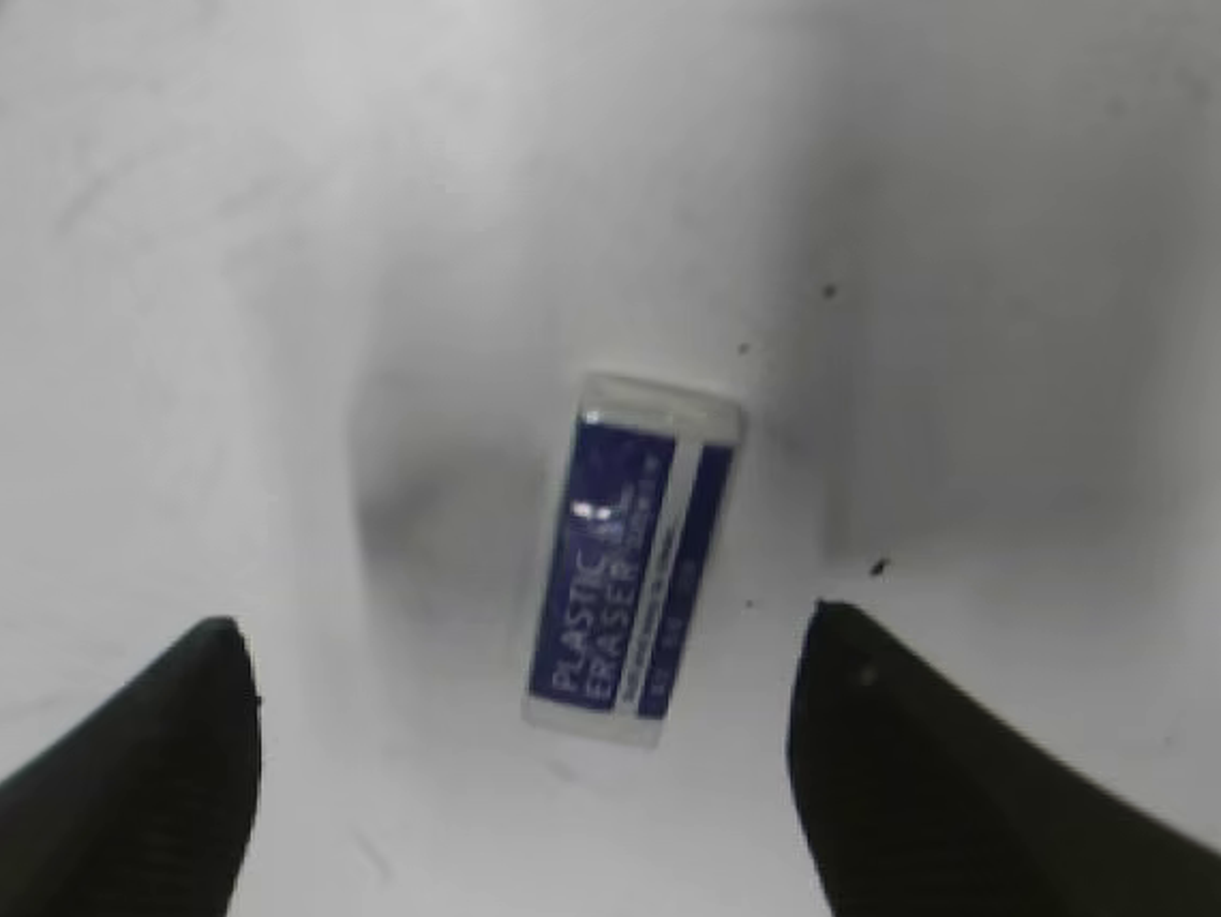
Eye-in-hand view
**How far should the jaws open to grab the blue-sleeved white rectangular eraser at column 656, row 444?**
Approximately 1.9 centimetres

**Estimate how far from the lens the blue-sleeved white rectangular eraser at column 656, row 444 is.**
Approximately 12.5 centimetres

